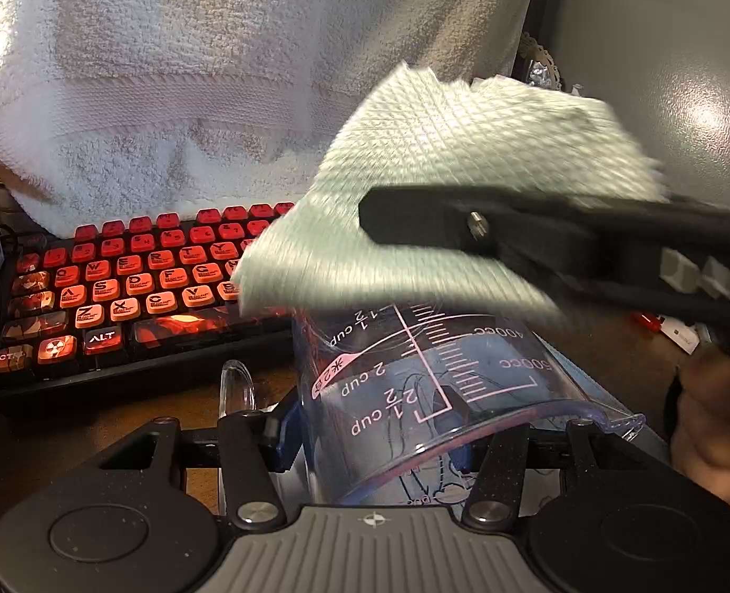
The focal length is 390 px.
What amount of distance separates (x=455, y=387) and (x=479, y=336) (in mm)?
18

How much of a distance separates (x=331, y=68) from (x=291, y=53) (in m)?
0.04

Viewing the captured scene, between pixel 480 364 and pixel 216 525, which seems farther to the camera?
pixel 480 364

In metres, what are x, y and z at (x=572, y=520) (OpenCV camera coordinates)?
(0.034, 0.038, 0.051)

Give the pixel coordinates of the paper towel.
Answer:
[465,140]

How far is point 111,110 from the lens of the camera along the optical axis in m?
0.23

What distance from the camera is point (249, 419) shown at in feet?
0.32

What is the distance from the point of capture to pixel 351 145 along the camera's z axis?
0.12 meters

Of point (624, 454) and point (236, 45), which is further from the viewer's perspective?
point (236, 45)

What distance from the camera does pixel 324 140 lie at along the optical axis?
35.6 cm

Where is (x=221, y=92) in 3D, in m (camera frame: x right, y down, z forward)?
(-0.120, -0.167, 0.277)

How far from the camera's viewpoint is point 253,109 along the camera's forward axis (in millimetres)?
300

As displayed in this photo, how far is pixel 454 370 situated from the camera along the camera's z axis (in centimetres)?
9.6

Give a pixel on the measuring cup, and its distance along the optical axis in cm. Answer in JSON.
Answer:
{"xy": [430, 391], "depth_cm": 9.3}

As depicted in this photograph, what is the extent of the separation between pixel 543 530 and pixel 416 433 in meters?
0.04

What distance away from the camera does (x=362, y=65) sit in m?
0.33

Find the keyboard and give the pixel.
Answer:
(130, 296)

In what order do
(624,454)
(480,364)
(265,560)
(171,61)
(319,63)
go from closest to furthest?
1. (265,560)
2. (624,454)
3. (480,364)
4. (171,61)
5. (319,63)

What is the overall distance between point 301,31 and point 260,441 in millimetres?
321

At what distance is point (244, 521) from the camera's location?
57 millimetres
